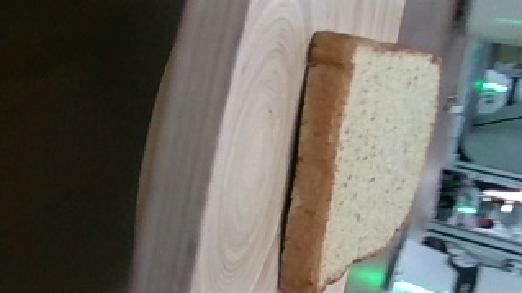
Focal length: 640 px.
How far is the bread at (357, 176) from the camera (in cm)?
26.3
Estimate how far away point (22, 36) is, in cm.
16.3
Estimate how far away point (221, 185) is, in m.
0.174
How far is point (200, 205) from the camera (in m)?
0.099
